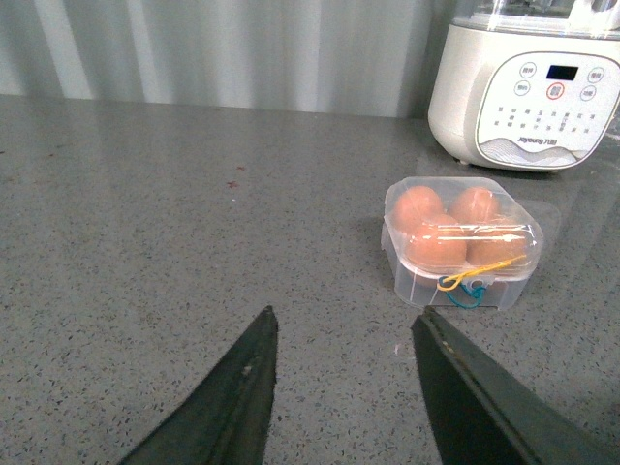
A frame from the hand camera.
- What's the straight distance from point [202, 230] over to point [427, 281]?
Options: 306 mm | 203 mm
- 203 mm
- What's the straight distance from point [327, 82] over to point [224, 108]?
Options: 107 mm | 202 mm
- 202 mm
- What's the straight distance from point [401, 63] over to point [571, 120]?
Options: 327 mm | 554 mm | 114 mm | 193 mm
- 327 mm
